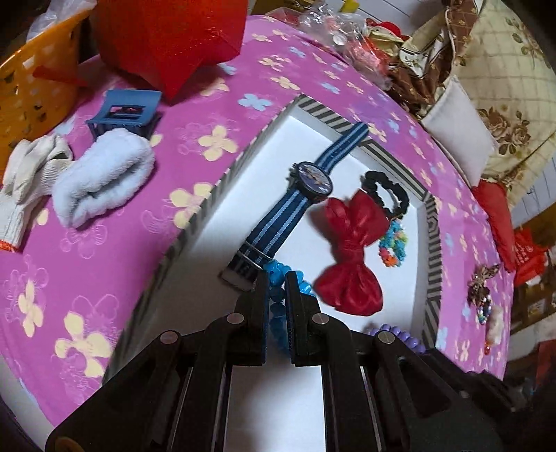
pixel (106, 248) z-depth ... 0.115 m
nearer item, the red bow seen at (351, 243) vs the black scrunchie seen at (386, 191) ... The red bow
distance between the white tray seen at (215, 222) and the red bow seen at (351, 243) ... 0.108 m
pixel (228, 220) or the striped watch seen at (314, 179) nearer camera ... Pixel (228, 220)
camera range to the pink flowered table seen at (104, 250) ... 0.114 m
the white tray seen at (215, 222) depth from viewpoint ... 0.152 m
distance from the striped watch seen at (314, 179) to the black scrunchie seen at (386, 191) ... 0.122 m
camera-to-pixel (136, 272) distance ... 0.119 m
